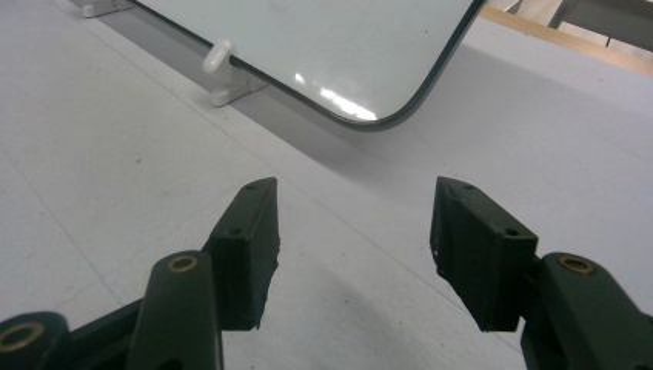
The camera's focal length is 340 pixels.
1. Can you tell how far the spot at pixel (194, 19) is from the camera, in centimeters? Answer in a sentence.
The spot at pixel (194, 19) sits 21.4 cm from the camera.
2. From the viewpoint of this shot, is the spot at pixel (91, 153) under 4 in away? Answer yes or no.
No.
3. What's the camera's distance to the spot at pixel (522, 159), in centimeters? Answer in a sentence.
In camera coordinates, the spot at pixel (522, 159) has a depth of 20.7 cm.
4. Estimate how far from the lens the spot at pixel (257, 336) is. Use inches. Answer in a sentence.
The distance between the lens and the spot at pixel (257, 336) is 5.1 in.
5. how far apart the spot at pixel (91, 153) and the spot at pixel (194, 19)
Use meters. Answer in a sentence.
The spot at pixel (194, 19) lies at a distance from the spot at pixel (91, 153) of about 0.105 m.
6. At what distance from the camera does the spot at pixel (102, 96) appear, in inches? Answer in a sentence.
The distance between the lens and the spot at pixel (102, 96) is 8.4 in.
